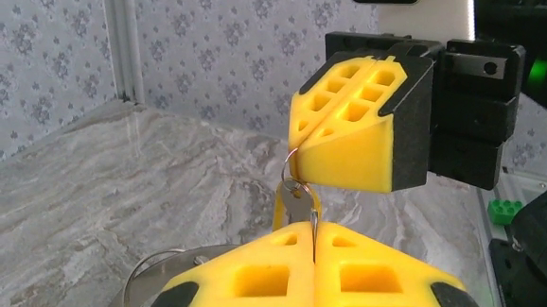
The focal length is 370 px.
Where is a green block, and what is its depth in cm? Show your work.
Position in the image: (502, 210)
Opposite edges: (505, 200), (505, 224)
Apparent span = 224 − 200 = 24 px
True span ≈ 3.6 cm
Depth = focal length × true span / apparent span = 370 × 3.6 / 24 = 55.5 cm
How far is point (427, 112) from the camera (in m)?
0.162
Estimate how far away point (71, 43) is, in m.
0.683
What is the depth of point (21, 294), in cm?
38.4
